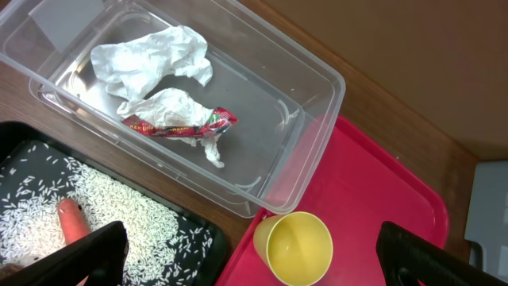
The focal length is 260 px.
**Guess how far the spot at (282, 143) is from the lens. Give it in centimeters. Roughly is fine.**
38 centimeters from the camera.

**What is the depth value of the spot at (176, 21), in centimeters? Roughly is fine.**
36 centimeters.

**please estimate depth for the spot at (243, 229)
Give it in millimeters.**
Depth: 340 millimeters.

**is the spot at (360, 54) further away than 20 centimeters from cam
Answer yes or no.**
yes

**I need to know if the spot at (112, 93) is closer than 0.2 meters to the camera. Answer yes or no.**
no

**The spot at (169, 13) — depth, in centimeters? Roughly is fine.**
Close to 36 centimeters.

